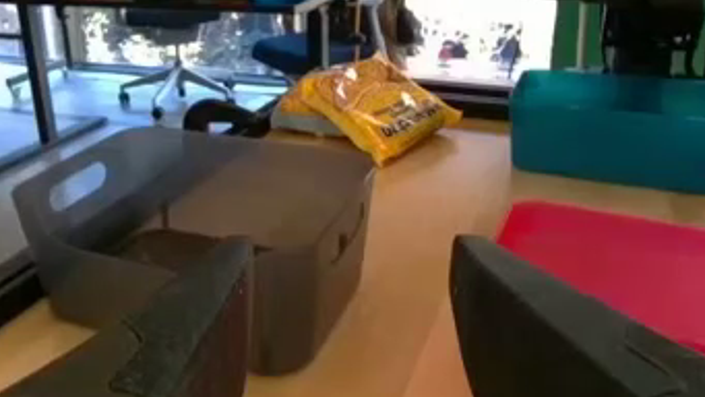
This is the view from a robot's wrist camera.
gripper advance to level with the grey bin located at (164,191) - 0.383 m
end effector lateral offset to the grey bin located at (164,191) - 0.108 m left
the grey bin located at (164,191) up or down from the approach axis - down
